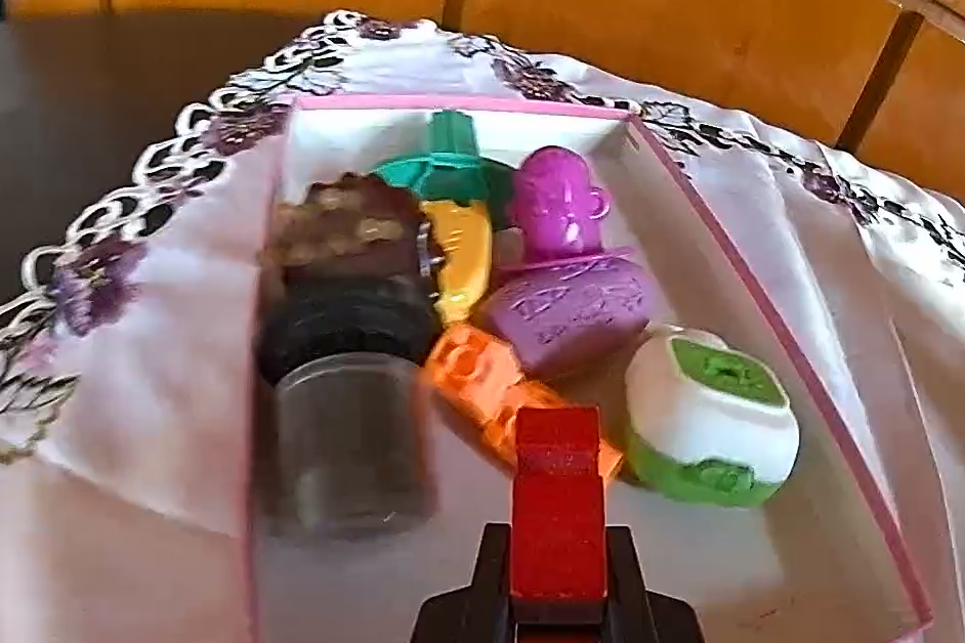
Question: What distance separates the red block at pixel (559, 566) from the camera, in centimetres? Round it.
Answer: 10

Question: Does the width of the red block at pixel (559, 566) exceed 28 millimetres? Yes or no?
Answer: no

